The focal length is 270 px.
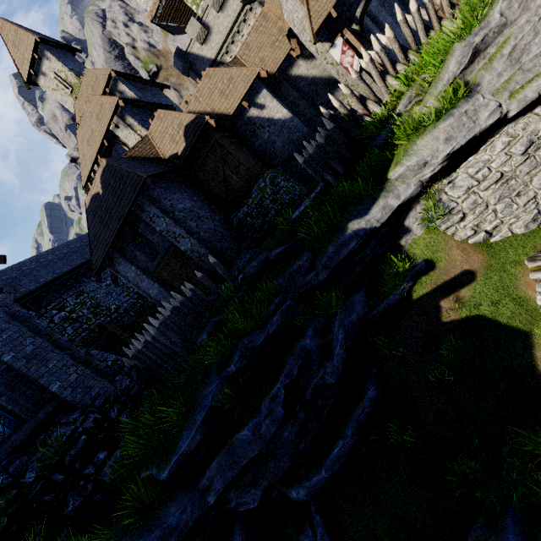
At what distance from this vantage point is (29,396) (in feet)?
24.7

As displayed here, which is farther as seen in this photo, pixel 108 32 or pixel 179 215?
pixel 108 32

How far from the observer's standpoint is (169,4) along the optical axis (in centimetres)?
3234

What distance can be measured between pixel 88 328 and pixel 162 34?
3215 inches

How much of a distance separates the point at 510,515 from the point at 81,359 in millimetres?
11860

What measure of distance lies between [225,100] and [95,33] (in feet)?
310

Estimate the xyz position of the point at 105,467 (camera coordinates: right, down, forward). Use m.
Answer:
(-4.26, 5.09, 6.98)

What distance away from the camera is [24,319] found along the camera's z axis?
861cm

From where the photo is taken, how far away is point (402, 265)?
29.5 ft

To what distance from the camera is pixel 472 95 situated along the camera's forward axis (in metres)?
7.32

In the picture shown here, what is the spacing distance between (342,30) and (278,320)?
14.9 m

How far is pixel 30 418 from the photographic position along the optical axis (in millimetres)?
7266

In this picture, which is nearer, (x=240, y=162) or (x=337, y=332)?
(x=337, y=332)

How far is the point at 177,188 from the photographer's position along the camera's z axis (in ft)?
45.8

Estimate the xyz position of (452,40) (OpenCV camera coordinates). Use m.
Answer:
(4.99, -6.29, 7.41)

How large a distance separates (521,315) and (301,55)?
17.6m

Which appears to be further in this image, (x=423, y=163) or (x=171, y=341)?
(x=171, y=341)

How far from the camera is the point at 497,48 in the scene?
6.89 m

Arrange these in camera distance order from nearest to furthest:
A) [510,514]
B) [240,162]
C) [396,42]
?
[510,514] < [396,42] < [240,162]

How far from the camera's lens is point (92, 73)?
19.9 m

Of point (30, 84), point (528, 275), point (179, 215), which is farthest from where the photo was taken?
point (30, 84)

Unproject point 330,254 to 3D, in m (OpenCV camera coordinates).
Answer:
(1.85, -0.48, 8.27)

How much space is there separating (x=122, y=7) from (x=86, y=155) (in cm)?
9327
